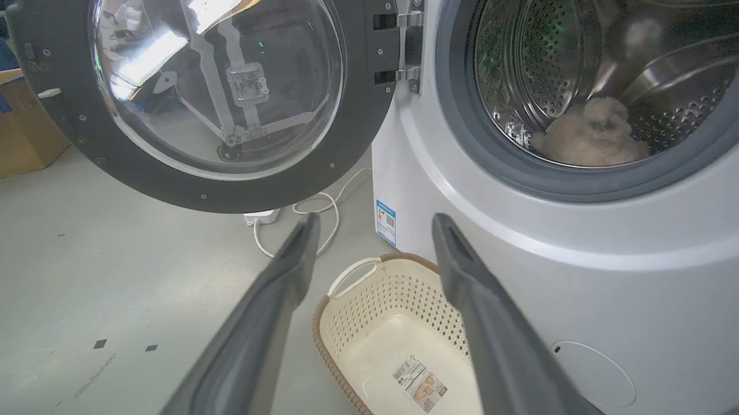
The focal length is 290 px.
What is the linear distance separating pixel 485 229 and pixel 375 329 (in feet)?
0.97

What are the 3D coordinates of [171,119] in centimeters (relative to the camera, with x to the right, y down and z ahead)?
(-24.0, -10.6, 33.9)

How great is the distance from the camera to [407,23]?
408 mm

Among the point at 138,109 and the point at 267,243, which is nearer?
the point at 138,109

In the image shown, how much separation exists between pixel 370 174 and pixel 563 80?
642 mm

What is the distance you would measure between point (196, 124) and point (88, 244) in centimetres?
84.1

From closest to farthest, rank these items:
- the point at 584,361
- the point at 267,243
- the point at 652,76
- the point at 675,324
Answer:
the point at 675,324 < the point at 584,361 < the point at 652,76 < the point at 267,243

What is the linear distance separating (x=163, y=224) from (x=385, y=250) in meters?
0.72

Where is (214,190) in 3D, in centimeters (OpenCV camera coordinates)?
(-23.9, -2.4, 43.8)

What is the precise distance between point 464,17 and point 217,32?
12.22 inches

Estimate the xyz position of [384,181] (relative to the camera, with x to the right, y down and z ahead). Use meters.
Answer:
(0.037, -0.054, 0.629)

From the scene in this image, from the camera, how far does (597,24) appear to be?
0.53m

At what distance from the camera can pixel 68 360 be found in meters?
0.54

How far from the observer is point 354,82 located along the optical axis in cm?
41.9

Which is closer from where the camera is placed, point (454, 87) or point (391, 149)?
point (454, 87)

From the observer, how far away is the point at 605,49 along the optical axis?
53.5 cm

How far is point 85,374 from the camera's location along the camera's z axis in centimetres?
51.8

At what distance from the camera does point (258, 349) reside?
6.3cm

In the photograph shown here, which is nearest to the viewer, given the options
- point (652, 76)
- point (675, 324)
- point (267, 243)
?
point (675, 324)

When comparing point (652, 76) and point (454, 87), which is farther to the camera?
point (652, 76)

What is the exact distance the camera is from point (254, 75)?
0.33 meters

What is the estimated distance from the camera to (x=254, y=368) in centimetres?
6.0

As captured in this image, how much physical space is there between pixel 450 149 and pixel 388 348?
0.39 meters
